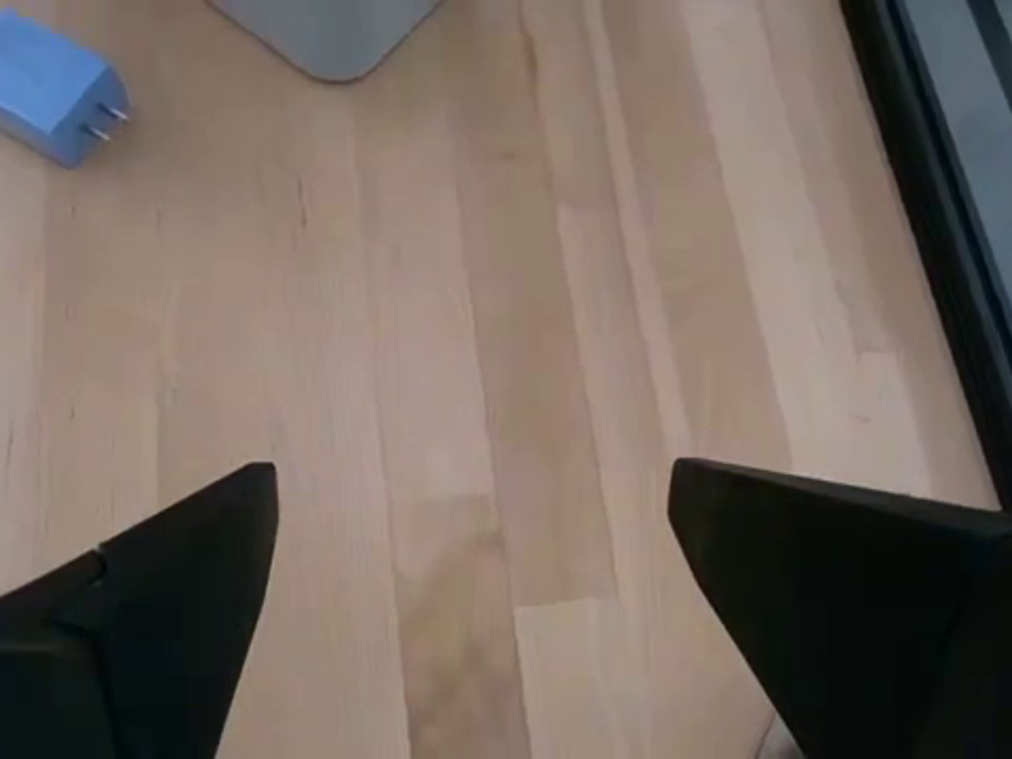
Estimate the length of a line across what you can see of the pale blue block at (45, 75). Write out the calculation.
True size: about 4.9 cm
Edge pixels: (13, 134), (66, 38)
Size in the image = sqrt((66 - 13)^2 + (134 - 38)^2) = 110 px
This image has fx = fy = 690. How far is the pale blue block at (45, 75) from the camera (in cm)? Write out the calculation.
Depth = focal length * true size / size in the image = 690 * 4.9 / 110 = 30.7 cm
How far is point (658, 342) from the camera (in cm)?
32.3
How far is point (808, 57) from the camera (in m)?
0.379
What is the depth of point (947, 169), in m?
0.347
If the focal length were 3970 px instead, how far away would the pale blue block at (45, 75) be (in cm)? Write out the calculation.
Depth = focal length * true size / size in the image = 3970 * 4.9 / 110 = 176.8 cm
